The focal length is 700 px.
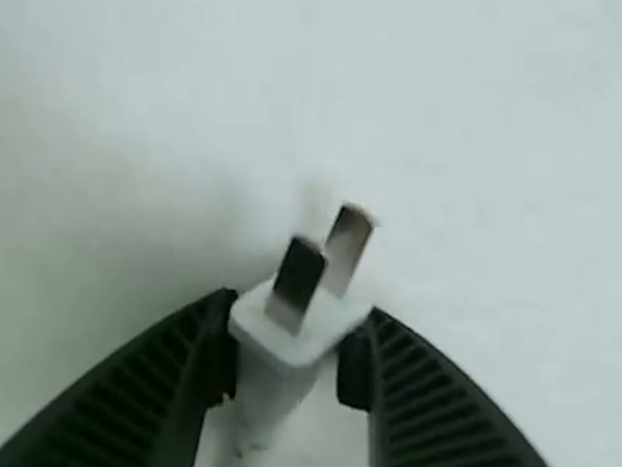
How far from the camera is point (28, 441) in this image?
0.089 metres

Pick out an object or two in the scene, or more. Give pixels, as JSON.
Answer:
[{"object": "plug", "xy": [279, 350]}]

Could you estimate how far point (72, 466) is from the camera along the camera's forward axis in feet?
0.278

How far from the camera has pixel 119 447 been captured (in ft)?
0.289

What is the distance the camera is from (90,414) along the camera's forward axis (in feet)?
0.307

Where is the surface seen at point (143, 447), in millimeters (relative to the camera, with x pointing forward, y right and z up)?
(89, -21, -27)

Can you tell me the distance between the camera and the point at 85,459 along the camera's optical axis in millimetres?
87

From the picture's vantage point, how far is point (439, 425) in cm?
9.5

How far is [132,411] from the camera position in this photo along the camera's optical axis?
0.094 metres

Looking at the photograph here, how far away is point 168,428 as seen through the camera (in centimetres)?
9.4
